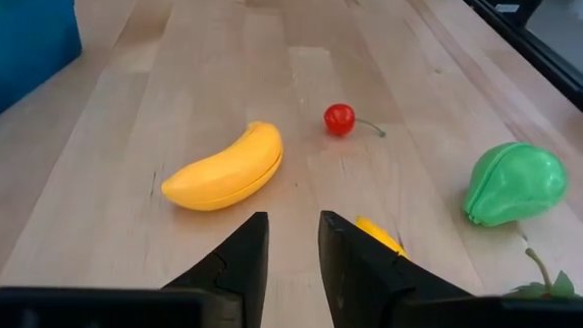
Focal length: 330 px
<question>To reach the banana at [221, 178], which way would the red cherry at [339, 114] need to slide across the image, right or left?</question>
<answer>left</answer>
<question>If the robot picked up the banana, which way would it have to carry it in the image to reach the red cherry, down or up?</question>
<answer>up</answer>
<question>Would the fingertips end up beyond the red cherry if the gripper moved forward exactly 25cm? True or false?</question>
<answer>True.</answer>
